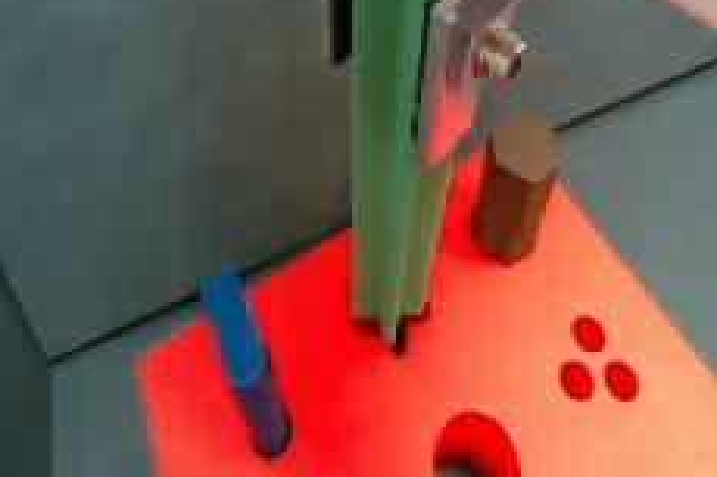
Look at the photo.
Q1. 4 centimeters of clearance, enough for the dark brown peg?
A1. Yes.

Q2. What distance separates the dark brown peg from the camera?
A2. About 21.9 centimeters.

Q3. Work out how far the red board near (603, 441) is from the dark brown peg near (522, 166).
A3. About 9.5 centimeters.

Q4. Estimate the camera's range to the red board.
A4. About 20.8 centimeters.

